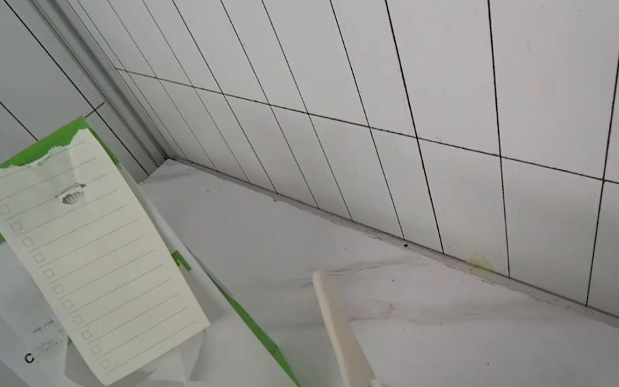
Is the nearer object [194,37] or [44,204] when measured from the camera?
[44,204]

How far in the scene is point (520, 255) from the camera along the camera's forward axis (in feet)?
1.26

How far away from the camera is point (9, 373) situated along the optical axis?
41.8cm

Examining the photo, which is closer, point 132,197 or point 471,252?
point 132,197

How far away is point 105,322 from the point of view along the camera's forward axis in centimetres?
31.1

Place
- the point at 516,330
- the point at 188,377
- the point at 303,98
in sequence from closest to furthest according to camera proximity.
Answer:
the point at 188,377
the point at 516,330
the point at 303,98

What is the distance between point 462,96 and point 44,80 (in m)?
0.59

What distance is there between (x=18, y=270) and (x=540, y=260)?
1.227 feet

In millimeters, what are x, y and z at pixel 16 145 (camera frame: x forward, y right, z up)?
(699, -365, 51)

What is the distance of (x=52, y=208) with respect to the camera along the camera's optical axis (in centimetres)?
31.0

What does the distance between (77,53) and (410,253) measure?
1.683 feet

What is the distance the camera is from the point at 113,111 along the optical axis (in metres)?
0.77

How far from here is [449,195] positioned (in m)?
0.40

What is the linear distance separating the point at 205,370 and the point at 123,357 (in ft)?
0.17

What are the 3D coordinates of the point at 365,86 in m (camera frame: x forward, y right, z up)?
(0.389, 0.050, 0.081)

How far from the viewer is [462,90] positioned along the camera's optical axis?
32.0cm

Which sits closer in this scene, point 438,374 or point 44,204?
point 44,204

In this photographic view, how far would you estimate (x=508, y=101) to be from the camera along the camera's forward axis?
0.974ft

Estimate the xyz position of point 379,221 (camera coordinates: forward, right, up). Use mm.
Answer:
(519, 83, -30)

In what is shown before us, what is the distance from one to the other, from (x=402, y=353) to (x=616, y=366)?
0.18 metres

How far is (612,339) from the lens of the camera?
330 millimetres

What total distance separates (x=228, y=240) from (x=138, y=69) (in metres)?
0.25

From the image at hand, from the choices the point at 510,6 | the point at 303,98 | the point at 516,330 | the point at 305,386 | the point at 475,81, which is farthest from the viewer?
the point at 303,98
